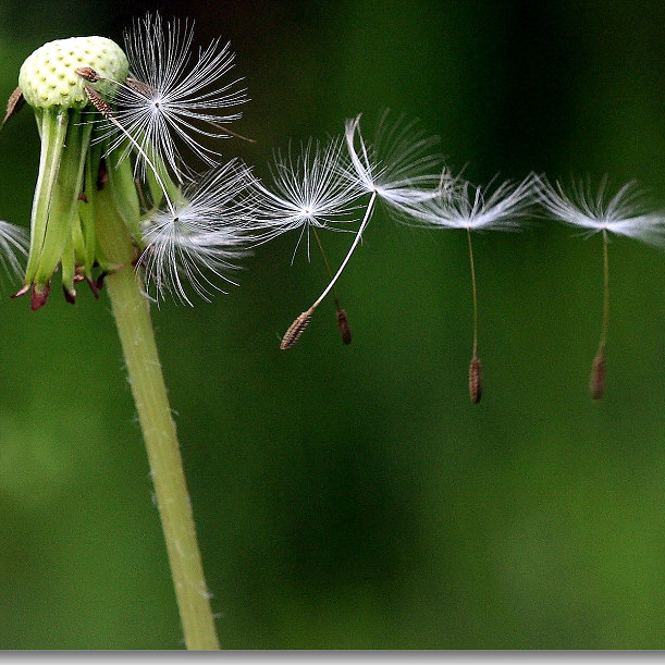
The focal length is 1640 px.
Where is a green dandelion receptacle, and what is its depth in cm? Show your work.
Position in the image: (65, 158)
Edges: (44, 304), (74, 38)
Apparent size = √((74 - 44)² + (304 - 38)²) = 268 px
Real size ≈ 1.4 cm
Depth = focal length · real size / apparent size = 1640 · 1.4 / 268 = 8.6 cm
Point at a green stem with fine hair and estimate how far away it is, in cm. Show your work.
Position in the image: (156, 425)
Edges: (107, 189), (205, 647)
Apparent size = √((205 - 107)² + (647 - 189)²) = 468 px
Real size ≈ 2.5 cm
Depth = focal length · real size / apparent size = 1640 · 2.5 / 468 = 8.8 cm
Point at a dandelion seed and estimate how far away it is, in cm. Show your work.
Position in the image: (382, 182)
Edges: (288, 347), (413, 121)
Apparent size = √((413 - 288)² + (347 - 121)²) = 258 px
Real size ≈ 1.6 cm
Depth = focal length · real size / apparent size = 1640 · 1.6 / 258 = 10.2 cm
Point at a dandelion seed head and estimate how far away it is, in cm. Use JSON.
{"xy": [176, 91], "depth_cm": 9.3}
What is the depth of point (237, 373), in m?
0.14
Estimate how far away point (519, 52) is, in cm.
14.6
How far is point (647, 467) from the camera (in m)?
0.14
